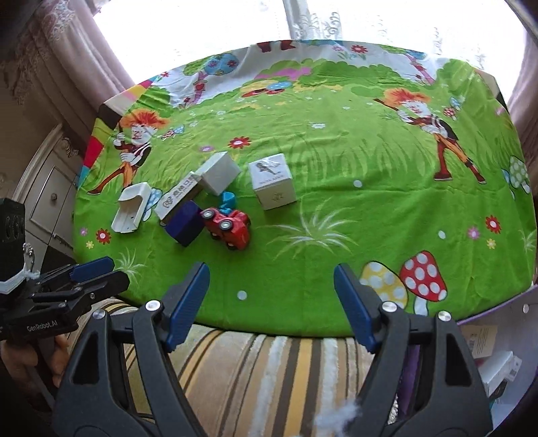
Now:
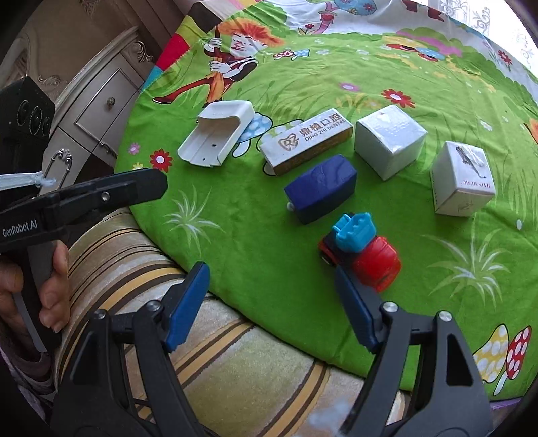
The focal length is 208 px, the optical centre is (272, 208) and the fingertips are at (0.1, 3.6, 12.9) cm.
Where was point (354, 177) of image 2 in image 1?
[198, 211]
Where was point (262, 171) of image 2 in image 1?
[159, 225]
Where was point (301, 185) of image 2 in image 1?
[172, 225]
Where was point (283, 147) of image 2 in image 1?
[165, 206]
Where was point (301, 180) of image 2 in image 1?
[171, 223]
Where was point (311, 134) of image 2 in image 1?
[179, 193]
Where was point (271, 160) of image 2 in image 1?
[160, 216]
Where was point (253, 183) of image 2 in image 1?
[156, 233]
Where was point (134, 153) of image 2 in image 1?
[84, 235]
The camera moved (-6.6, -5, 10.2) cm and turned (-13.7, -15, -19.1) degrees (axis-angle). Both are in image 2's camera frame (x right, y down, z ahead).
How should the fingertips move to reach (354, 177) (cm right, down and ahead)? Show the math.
In image 1: (198, 211)
Lens distortion: too large to triangulate
Depth by eye ≈ 13.1 cm
Right of the camera ≈ 5.5 cm
Down from the camera ≈ -2.1 cm
Offset = (right, down, depth) - fingertips = (5.5, -2.1, 13.1) - (0.1, 3.6, 12.9) = (5.4, -5.7, 0.2) cm
If I closed now, would that point be between the fingertips? no
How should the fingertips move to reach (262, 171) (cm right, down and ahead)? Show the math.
In image 1: (159, 225)
Lens distortion: too large to triangulate
Depth by eye ≈ 18.1 cm
Right of the camera = (x - centre x) × depth / focal length = (262 - 272) × 18.1 / 208 = -0.9 cm
Down from the camera = (y - centre y) × depth / focal length = (171 - 208) × 18.1 / 208 = -3.2 cm
Offset = (right, down, depth) - fingertips = (-0.9, -3.2, 18.1) - (0.1, 3.6, 12.9) = (-1.0, -6.8, 5.2) cm
If I closed now, would that point be between the fingertips? no
